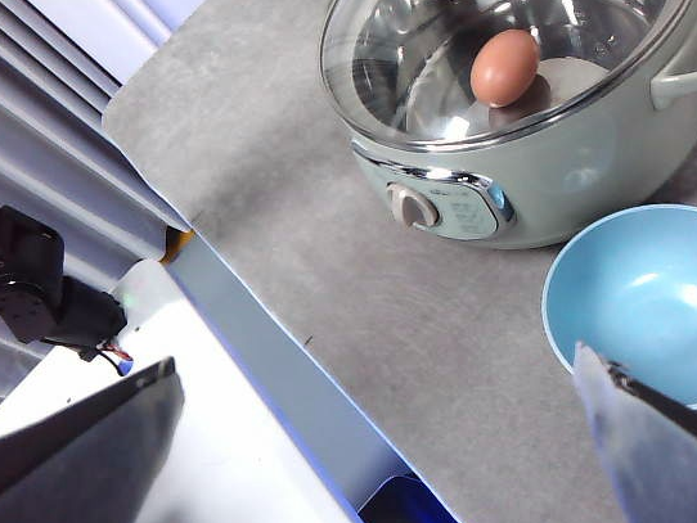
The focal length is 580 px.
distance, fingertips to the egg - 0.316m
